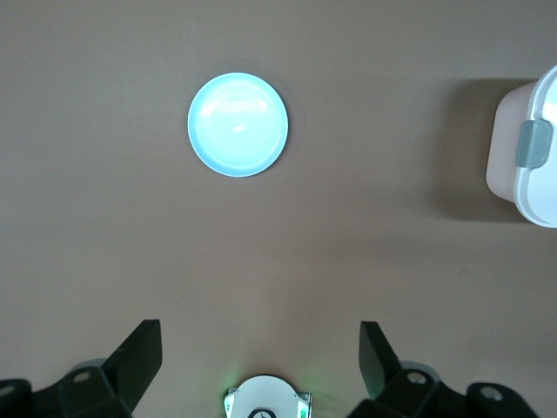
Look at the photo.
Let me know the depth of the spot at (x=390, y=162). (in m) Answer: It's about 0.632 metres away.
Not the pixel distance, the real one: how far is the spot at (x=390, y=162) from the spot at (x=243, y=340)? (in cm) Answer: Roughly 48.1 centimetres.
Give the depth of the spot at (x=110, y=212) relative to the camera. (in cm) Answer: Looks like 68.4 centimetres.
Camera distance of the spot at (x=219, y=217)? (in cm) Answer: About 67.3 centimetres.
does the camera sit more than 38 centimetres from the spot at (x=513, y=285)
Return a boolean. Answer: true
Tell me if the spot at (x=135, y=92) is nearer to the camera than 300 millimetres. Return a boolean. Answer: false
